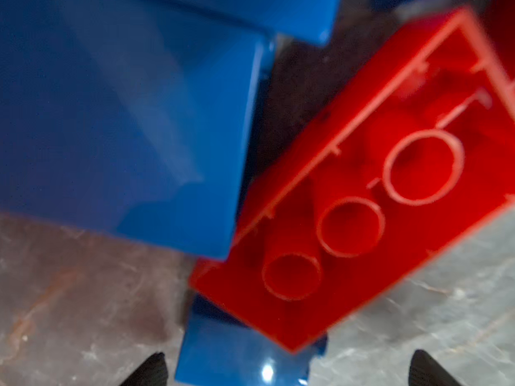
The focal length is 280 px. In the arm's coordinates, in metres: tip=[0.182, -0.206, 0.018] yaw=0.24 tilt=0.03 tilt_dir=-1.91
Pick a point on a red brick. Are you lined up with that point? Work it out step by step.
Red brick: at (389, 185)
Where the gripper would land: (288, 365)
Offset right in the image ≈ 0.018 m
Offset up in the image ≈ 0.070 m
Image right, in the arm's axes = (cos(yaw), sin(yaw)) = (cos(0.24), sin(0.24)) = (0.971, 0.238)
Image up, in the arm's axes = (-sin(yaw), cos(yaw)) = (-0.238, 0.971)
Move = offset right · image right + offset up · image up = 0.018 · (0.971, 0.238) + 0.070 · (-0.238, 0.971) = (0.001, 0.072) m
Goal = tip + move = (0.182, -0.206) + (0.001, 0.072) = (0.183, -0.134) m
Distance to move = √(0.001² + 0.072²) = 0.072 m
Lined up (within 0.02 m)? 0.072 ≥ 0.02, so no
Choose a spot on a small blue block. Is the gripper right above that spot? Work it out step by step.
Small blue block: at (236, 366)
Where the gripper would land: (288, 365)
Offset right in the image ≈ -0.016 m
Offset up in the image ≈ 0.009 m
Image right, in the arm's axes = (cos(yaw), sin(yaw)) = (cos(0.24), sin(0.24)) = (0.971, 0.238)
Image up, in the arm's axes = (-sin(yaw), cos(yaw)) = (-0.238, 0.971)
Move = offset right · image right + offset up · image up = -0.016 · (0.971, 0.238) + 0.009 · (-0.238, 0.971) = (-0.018, 0.005) m
Goal = tip + move = (0.182, -0.206) + (-0.018, 0.005) = (0.164, -0.201) m
Distance to move = √((-0.018)² + 0.005²) = 0.019 m
Lined up (within 0.02 m)? 0.019 < 0.02, so yes
